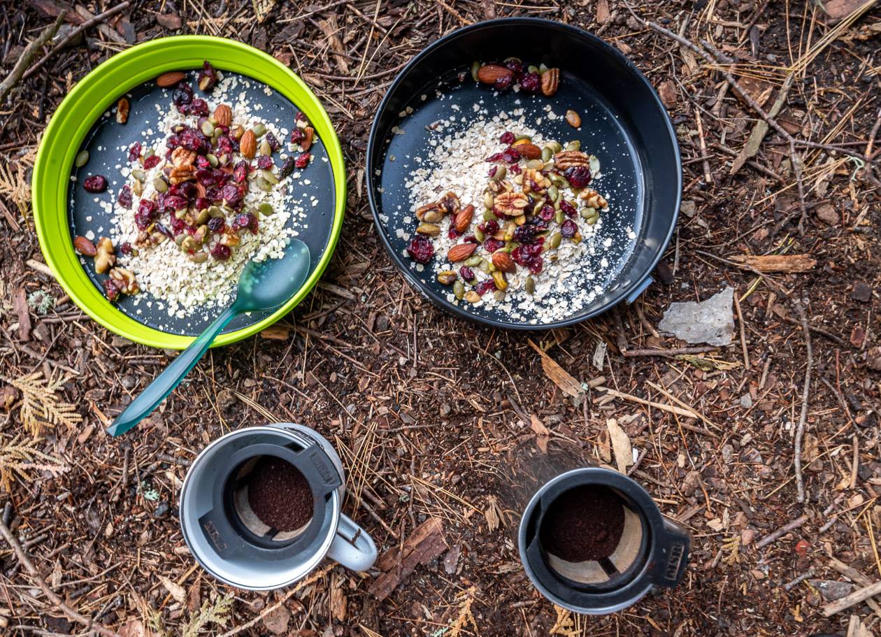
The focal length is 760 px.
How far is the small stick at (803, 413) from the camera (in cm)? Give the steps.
Edges: (804, 308), (803, 503)
Actual span ≈ 13.3 cm
Span in pixels = sqrt((804 - 803)^2 + (503 - 308)^2) = 195 px
Distance = focal length * actual span / span in pixels = 760 * 13.3 / 195 = 51.8 cm
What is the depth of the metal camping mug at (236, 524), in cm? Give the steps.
Edges: (184, 540), (373, 540)
Actual span ≈ 11.5 cm
Span in pixels = 373 - 184 = 189 px
Distance = focal length * actual span / span in pixels = 760 * 11.5 / 189 = 46.2 cm
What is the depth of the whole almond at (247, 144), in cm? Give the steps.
Edges: (249, 129), (247, 158)
Actual span ≈ 2.0 cm
Span in pixels = sqrt((249 - 247)^2 + (158 - 129)^2) = 29 px
Distance = focal length * actual span / span in pixels = 760 * 2.0 / 29 = 52.4 cm
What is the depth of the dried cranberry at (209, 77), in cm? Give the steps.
Edges: (207, 61), (207, 92)
Actual span ≈ 2.0 cm
Span in pixels = 92 - 61 = 31 px
Distance = focal length * actual span / span in pixels = 760 * 2.0 / 31 = 49.0 cm
